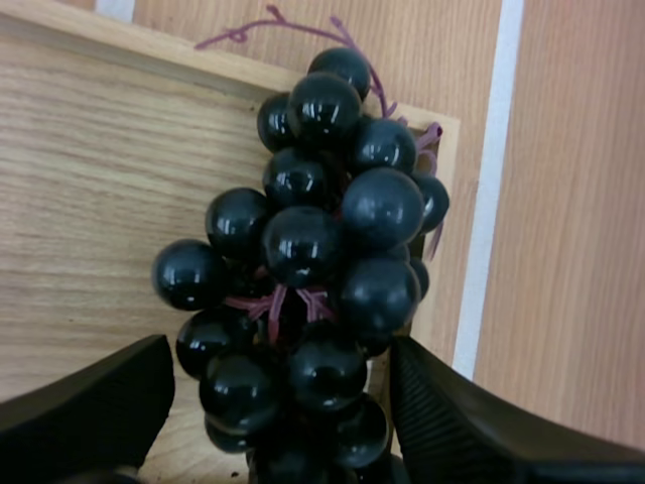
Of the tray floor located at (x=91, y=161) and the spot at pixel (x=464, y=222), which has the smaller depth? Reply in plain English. The tray floor located at (x=91, y=161), I think.
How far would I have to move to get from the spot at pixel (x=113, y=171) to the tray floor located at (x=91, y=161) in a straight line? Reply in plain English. Looks like 0.7 cm.
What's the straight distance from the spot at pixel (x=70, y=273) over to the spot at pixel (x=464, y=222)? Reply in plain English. Best guess: 15.9 cm.
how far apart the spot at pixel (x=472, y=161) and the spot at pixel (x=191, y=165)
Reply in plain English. They're about 12.3 cm apart.
